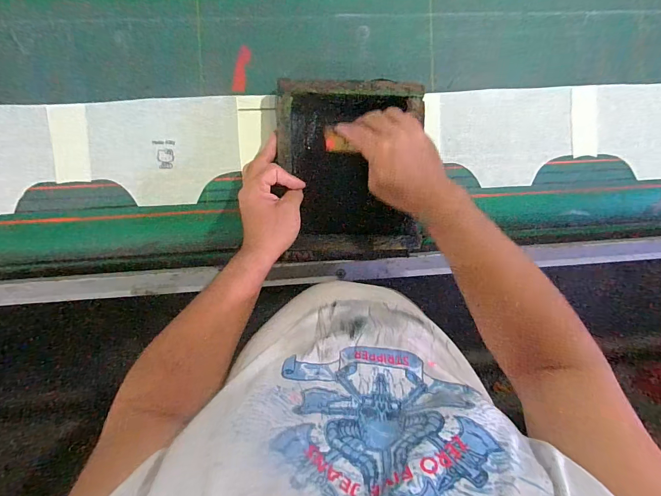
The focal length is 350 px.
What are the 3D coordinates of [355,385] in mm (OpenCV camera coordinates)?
(23, 127, 325)

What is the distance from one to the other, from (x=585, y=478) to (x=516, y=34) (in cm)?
59.2

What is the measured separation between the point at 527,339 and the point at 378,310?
0.160 metres

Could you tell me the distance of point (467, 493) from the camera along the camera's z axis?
8.80 inches

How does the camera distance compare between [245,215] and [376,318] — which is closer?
[376,318]

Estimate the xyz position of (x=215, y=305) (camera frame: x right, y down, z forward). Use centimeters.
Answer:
(-14.0, 7.0, 42.7)

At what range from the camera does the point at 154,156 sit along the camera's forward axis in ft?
1.707

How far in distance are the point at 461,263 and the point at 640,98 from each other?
46.1 centimetres

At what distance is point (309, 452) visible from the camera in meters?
0.254

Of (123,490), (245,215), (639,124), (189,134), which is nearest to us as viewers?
(123,490)

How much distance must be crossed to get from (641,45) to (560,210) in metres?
0.293

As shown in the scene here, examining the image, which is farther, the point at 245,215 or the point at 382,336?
the point at 245,215

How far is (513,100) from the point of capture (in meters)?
0.565

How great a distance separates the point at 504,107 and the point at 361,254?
33.2 centimetres

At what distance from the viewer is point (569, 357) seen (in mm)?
359

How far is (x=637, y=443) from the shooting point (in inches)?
11.77

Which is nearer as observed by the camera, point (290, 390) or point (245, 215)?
point (290, 390)

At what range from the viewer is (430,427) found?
10.46 inches

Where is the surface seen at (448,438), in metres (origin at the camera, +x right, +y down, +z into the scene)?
(0.085, 0.138, 0.254)

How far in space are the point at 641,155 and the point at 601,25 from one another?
220 mm

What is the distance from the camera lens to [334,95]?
497 millimetres

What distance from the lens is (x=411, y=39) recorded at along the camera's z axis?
0.543 meters

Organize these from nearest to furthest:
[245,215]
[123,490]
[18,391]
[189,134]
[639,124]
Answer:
1. [123,490]
2. [245,215]
3. [189,134]
4. [639,124]
5. [18,391]
